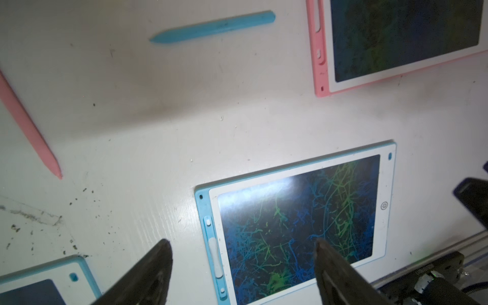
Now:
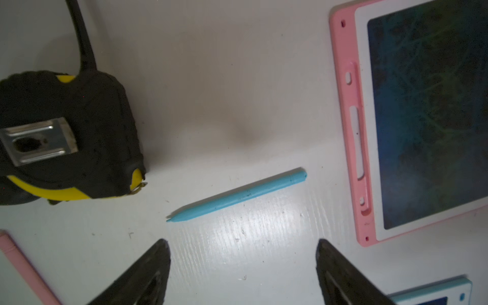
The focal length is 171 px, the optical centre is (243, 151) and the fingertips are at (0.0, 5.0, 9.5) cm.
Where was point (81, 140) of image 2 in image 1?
out of view
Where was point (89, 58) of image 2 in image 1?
out of view
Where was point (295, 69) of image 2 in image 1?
out of view
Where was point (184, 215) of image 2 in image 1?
[166, 37]
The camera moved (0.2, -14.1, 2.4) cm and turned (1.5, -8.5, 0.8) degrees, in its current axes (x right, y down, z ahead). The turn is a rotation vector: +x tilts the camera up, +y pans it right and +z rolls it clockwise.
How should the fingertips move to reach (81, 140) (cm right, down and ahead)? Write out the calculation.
In image 1: out of view, so can't triangulate
Depth ≈ 9.8 cm
Right of the camera = (x − centre x) × depth / focal length = (81 − 243) × 9.8 / 171 = -9.3 cm
Down from the camera = (y − centre y) × depth / focal length = (140 − 151) × 9.8 / 171 = -0.6 cm
Offset = (right, down, depth) − fingertips = (-9.3, -0.6, 9.8) − (0.0, 5.0, 9.5) = (-9.3, -5.6, 0.3) cm
Between the fingers? no
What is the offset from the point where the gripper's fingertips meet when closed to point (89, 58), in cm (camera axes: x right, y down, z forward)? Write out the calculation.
In image 1: out of view, so can't triangulate
Depth ≈ 10.5 cm
Right of the camera ≈ -9.5 cm
Down from the camera ≈ -5.4 cm
Offset = (right, down, depth) − fingertips = (-9.5, -5.4, 10.5) − (0.0, 5.0, 9.5) = (-9.5, -10.4, 1.0) cm
Between the fingers? no
